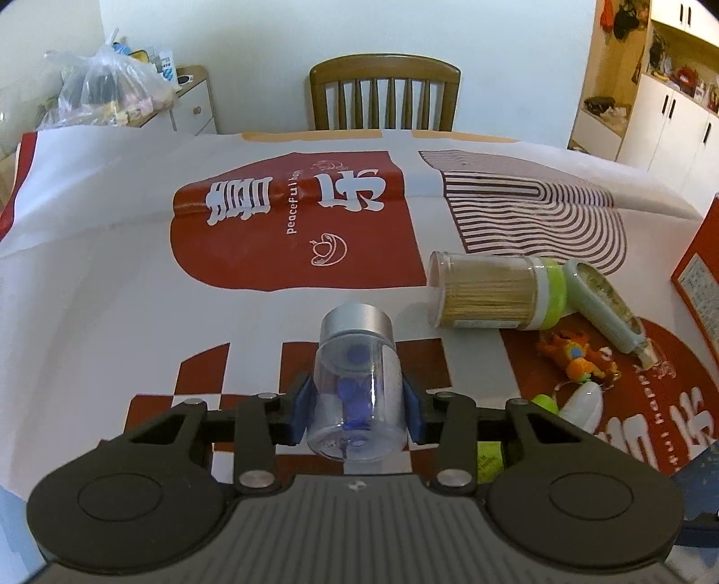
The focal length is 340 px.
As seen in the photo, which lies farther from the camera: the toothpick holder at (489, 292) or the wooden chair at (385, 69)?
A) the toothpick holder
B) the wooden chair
B) the wooden chair
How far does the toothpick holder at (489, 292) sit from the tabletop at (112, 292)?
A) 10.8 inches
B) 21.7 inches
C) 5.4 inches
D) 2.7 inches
A) 10.8 inches
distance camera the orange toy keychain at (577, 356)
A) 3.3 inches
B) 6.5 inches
B) 6.5 inches
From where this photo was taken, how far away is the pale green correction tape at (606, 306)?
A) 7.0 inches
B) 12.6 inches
A) 7.0 inches
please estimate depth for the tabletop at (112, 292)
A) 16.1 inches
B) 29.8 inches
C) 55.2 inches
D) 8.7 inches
D) 8.7 inches
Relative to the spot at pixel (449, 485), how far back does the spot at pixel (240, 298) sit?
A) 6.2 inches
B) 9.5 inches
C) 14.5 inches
A) 6.2 inches
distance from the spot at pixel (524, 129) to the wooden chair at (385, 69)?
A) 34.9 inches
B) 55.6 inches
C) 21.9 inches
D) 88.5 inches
C) 21.9 inches
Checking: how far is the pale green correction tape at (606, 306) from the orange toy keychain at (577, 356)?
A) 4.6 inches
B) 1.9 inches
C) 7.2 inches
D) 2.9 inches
B) 1.9 inches
